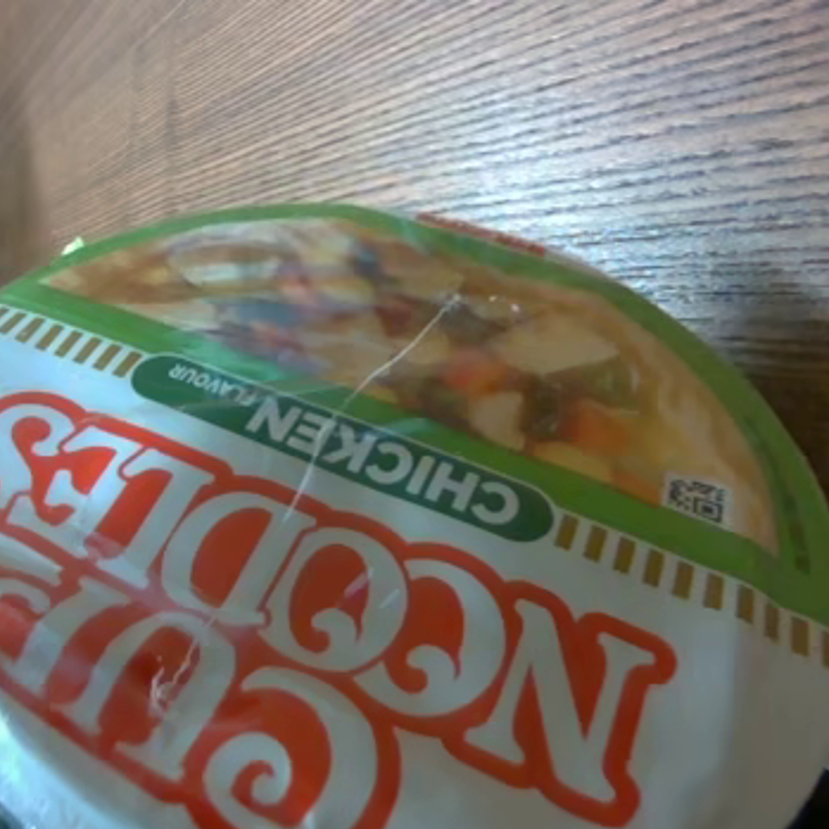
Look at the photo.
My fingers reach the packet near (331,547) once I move 0.1 centimeters to the left, 3.1 centimeters up and 1.2 centimeters back.
